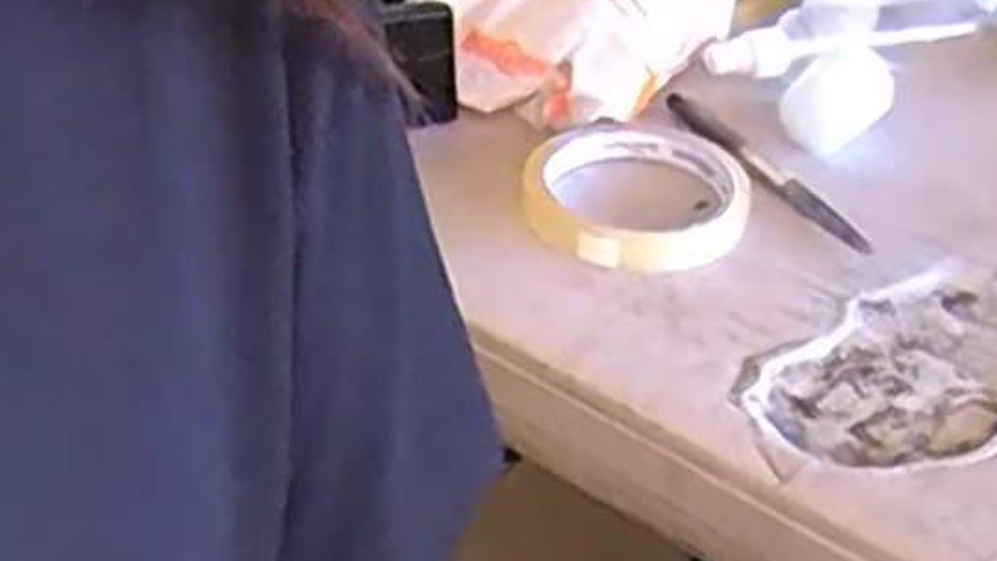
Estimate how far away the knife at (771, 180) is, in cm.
58.3
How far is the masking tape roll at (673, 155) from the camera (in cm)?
55.9
